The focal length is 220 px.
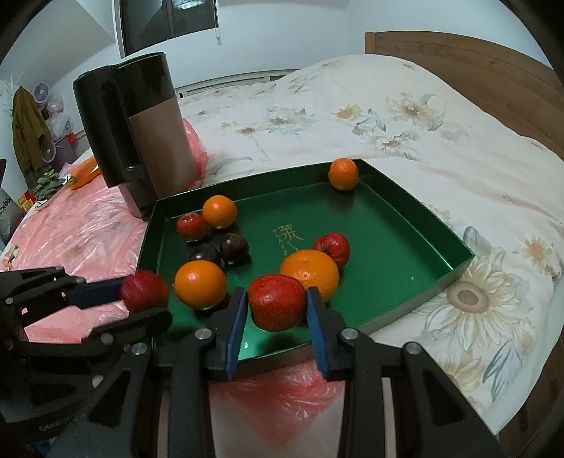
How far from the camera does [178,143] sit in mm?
271

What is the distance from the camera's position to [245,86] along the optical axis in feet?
3.657

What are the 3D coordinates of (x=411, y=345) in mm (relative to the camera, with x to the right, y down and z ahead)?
(52, 42, 64)

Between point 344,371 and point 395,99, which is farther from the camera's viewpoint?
point 395,99

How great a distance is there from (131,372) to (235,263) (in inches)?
5.96

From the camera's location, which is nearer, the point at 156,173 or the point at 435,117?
the point at 156,173

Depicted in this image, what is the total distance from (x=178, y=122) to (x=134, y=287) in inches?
9.99

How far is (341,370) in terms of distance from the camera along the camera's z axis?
6.3 centimetres

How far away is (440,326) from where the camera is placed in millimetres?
127

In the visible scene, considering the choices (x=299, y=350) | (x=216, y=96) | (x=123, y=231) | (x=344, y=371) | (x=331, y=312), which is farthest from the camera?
(x=216, y=96)

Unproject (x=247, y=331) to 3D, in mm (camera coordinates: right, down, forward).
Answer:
(-21, 70, 149)

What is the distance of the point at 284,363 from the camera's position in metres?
0.122

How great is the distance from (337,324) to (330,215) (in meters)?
0.175

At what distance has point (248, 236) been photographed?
227 millimetres

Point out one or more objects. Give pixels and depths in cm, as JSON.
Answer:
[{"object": "large orange", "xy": [310, 272], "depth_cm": 14.2}, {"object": "small orange", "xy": [343, 173], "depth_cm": 26.0}]

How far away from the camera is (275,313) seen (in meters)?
0.104

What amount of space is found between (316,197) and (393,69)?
71.1cm

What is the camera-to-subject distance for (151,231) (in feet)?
0.692
